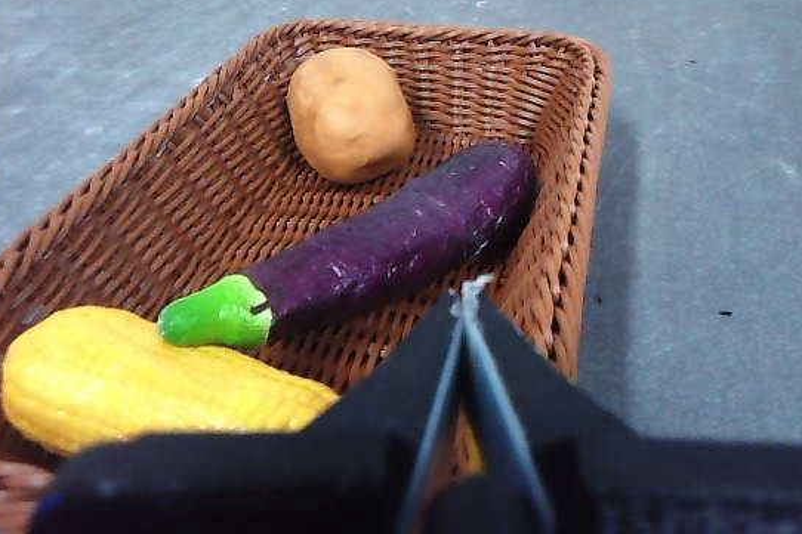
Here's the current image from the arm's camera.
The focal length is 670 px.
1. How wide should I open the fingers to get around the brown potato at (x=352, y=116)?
55 mm
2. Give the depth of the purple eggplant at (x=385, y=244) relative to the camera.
243 mm
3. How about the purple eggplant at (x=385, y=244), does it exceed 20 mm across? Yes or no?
Yes
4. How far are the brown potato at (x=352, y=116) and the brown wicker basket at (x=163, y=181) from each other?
83 mm
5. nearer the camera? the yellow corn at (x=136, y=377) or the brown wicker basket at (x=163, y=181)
The yellow corn
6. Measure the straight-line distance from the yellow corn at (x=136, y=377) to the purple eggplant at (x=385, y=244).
89 mm
